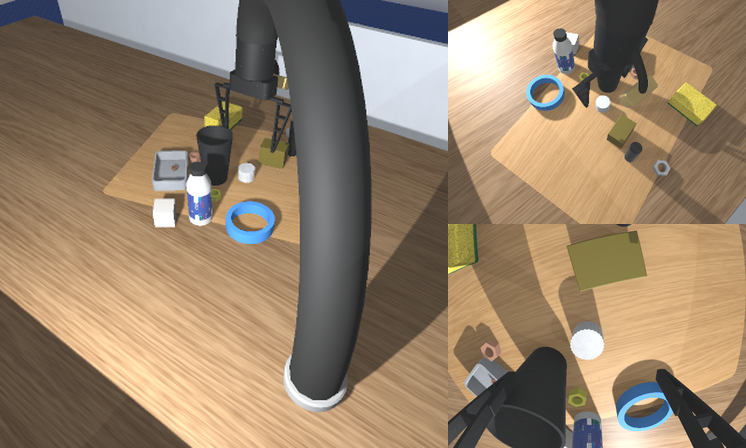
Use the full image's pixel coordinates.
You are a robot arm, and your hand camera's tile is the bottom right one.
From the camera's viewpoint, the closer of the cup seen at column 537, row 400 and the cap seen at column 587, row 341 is the cup.
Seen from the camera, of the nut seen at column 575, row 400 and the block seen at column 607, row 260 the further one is the nut.
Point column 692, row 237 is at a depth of 6.1 inches.
